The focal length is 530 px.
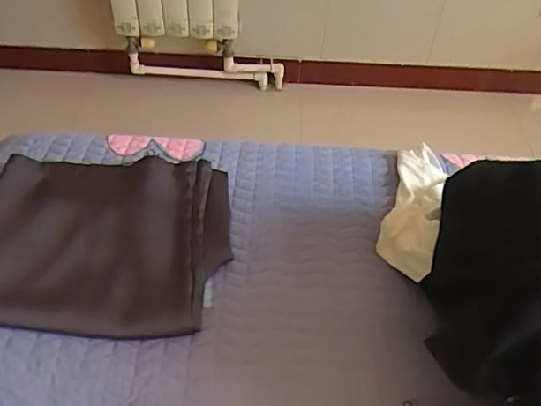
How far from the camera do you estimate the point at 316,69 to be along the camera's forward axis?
6.654ft

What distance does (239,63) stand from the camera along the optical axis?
2.02 metres

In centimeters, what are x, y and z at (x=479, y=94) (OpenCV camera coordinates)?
(83.3, -43.1, 212.4)

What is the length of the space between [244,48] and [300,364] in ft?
5.02

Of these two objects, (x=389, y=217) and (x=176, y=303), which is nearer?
(x=176, y=303)

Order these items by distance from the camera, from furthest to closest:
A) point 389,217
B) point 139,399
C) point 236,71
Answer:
point 236,71 → point 389,217 → point 139,399

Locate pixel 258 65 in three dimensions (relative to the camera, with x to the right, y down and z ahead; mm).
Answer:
(-47, -518, 1999)

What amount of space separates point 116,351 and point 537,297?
47.4 centimetres

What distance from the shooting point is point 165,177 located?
31.66 inches

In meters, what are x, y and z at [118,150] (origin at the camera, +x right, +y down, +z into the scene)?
(-0.258, -0.089, 0.896)

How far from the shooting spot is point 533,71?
6.473 ft

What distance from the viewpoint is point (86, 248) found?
0.73 m

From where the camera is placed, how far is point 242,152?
0.90 m

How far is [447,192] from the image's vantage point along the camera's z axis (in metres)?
0.67

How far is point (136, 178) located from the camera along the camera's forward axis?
800 mm

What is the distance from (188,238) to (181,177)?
11.5 cm

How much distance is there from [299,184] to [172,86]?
56.96 inches

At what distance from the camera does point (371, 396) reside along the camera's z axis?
24.45 inches

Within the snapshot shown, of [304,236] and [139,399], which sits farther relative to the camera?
[304,236]

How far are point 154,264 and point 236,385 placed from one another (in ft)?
0.65

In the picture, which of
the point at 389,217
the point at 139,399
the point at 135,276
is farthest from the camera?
the point at 389,217

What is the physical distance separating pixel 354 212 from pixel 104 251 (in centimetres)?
37.3
